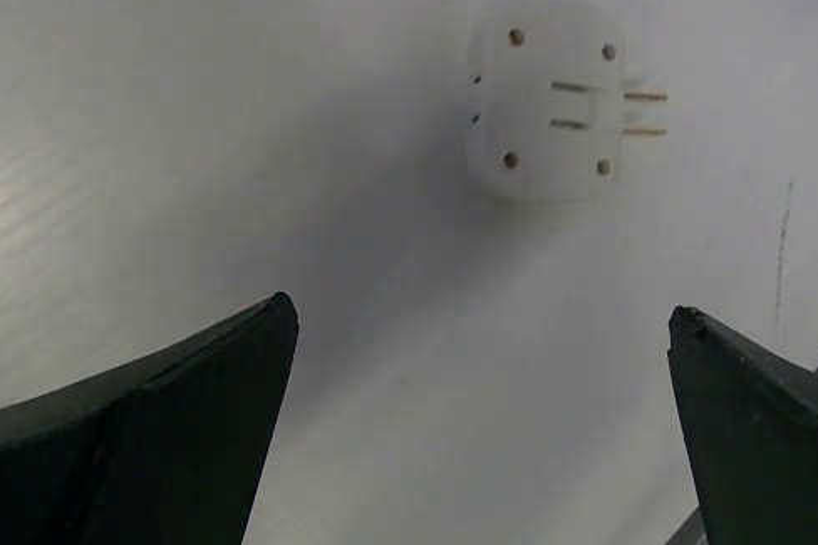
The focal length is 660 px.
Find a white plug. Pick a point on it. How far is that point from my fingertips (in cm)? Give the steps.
Where the fingertips would meet: at (479, 319), depth ≈ 14.9 cm
White plug: at (553, 114), depth ≈ 22.1 cm
Forward = object depth − fingertip depth = 22.1 − 14.9 = 7.2 cm
Right of the fingertips ≈ 2.2 cm
Down from the fingertips ≈ -6.0 cm
Straight-line distance = √(forward² + right² + down²) = √(7.2² + 2.2² + (-6.0)²) = 9.6 cm
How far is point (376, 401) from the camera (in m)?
0.217
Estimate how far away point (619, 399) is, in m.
0.261
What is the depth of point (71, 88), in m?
0.174
